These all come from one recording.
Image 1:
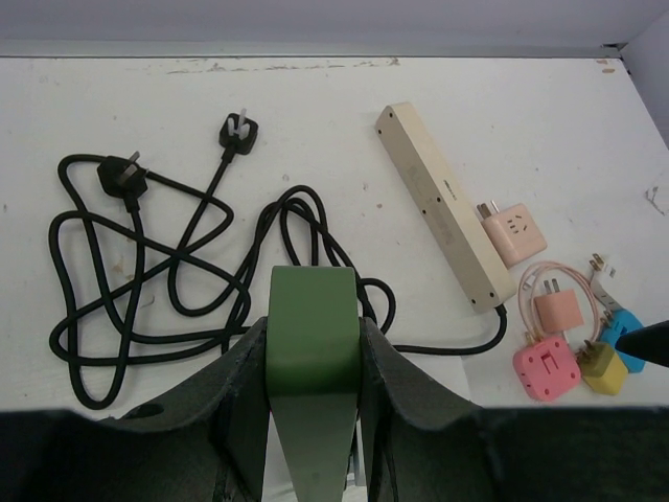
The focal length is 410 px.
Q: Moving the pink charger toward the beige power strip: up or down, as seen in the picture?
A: Up.
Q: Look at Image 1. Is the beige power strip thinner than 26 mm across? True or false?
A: False.
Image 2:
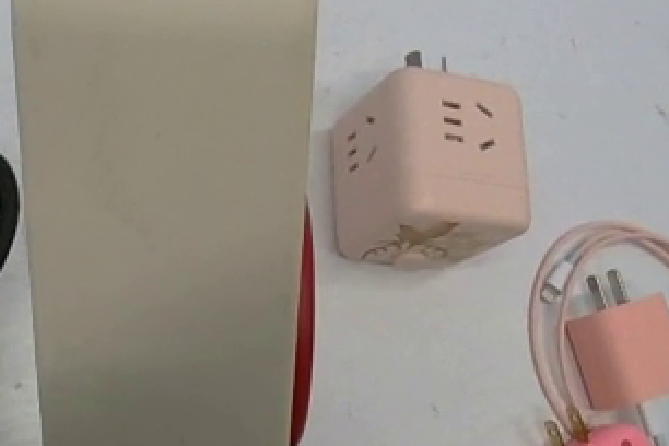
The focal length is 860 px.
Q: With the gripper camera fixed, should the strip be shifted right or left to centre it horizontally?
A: Right.
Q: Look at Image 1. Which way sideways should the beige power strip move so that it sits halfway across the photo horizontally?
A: Left.
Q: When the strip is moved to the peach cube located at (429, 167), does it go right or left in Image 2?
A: Right.
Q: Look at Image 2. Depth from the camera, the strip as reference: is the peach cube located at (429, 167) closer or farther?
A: Farther.
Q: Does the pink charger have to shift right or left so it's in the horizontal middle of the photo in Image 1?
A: Left.
